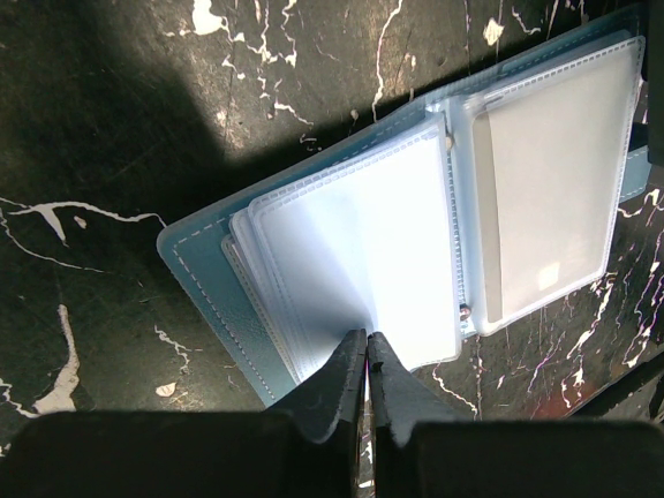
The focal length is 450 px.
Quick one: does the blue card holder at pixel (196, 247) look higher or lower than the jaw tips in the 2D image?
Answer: Higher.
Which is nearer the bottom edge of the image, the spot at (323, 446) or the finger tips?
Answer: The spot at (323, 446).
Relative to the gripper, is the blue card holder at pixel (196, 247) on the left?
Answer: Yep.
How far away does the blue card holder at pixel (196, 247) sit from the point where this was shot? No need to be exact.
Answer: About 101 millimeters.
